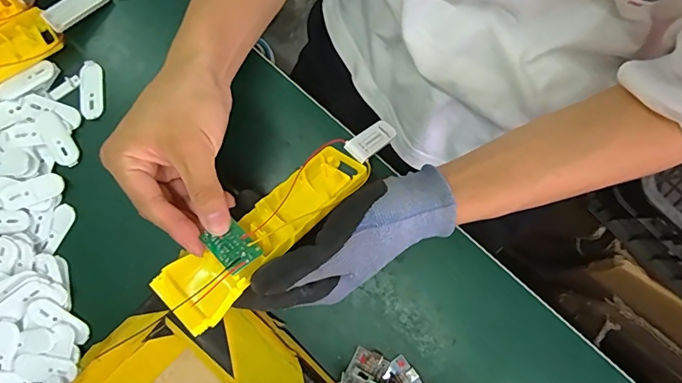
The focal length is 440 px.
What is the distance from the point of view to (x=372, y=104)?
19.26 inches

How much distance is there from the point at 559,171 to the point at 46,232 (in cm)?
40.3

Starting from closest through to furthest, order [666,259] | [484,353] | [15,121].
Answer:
[484,353]
[15,121]
[666,259]

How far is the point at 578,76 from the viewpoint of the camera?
388 millimetres

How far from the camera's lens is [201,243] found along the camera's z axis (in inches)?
11.04

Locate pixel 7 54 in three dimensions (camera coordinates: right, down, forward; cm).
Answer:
(-27.8, -11.4, 37.0)

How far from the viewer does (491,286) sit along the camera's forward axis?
0.341 m

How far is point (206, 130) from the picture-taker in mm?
290

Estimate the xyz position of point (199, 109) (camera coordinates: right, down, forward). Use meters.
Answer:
(-0.092, -0.053, 0.289)

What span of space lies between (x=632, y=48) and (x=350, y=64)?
263 millimetres

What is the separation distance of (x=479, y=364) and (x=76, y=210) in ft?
1.129

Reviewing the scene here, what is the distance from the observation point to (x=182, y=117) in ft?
0.931

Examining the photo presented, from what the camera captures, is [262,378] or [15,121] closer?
[262,378]

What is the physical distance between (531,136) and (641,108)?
78mm

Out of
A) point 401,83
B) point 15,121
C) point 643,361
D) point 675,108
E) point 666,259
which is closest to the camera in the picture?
point 675,108

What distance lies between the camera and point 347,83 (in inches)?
19.48

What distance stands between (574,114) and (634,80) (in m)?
0.045

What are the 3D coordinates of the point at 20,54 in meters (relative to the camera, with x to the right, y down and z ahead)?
(-0.266, -0.113, 0.368)

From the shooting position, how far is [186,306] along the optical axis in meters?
0.267

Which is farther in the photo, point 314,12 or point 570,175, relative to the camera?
point 314,12

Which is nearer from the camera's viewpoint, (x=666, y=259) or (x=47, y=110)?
(x=47, y=110)

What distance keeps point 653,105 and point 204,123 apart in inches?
12.00

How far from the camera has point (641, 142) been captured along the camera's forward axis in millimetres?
319
